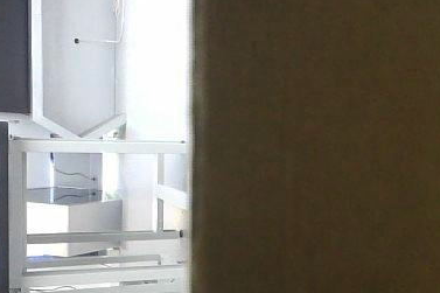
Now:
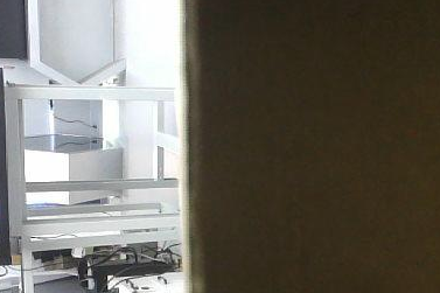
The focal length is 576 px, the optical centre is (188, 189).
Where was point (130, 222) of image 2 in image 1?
[129, 274]
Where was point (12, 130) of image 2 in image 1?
[15, 182]
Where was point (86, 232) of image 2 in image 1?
[85, 284]
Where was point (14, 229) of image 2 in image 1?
[14, 281]
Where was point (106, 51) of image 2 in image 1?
[107, 106]
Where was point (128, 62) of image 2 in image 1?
[129, 116]
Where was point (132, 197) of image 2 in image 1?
[131, 249]
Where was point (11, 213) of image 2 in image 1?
[11, 264]
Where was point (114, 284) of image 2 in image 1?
out of view
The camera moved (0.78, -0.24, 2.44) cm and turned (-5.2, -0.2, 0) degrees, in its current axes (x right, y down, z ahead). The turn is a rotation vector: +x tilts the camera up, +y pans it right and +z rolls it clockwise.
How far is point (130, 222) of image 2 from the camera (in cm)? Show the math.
Same point in image 1: (129, 274)
Lens distortion: small
Without the rotation = (129, 274) rotated by (5.2, 0.2, 0) degrees = (132, 221)
Disparity in x = 132 - 130 = 2 px, too small to triangulate
Depth by eye: about 276.4 cm
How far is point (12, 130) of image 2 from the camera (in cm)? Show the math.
Same point in image 1: (15, 182)
Lens distortion: small
Without the rotation = (15, 182) rotated by (5.2, 0.2, 0) degrees = (16, 130)
Disparity in x = 16 - 12 = 4 px, too small to triangulate
Depth by eye: about 228.1 cm
